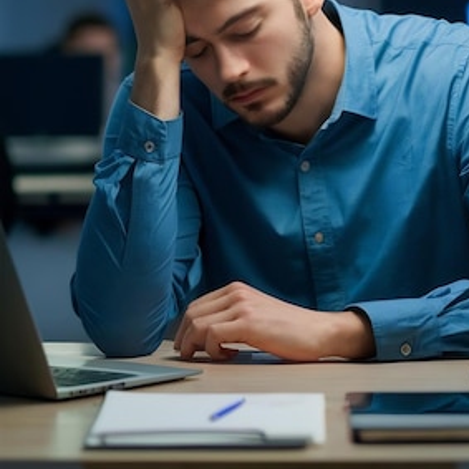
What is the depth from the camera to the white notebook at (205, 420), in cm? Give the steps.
Opposite edges: (94, 420), (325, 420)
Actual size across the line of sight ~ 20.5 cm
Size in the image = 325 - 94 = 231 px
Focal length ~ 2320 px
Depth = focal length * actual size / size in the image = 2320 * 20.5 / 231 = 205.9 cm
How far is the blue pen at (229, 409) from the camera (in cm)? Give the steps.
Opposite edges: (208, 420), (245, 400)
Actual size across the line of sight ~ 3.8 cm
Size in the image = sqrt((245 - 208)**2 + (420 - 400)**2) = 42 px
Depth = focal length * actual size / size in the image = 2320 * 3.8 / 42 = 209.9 cm
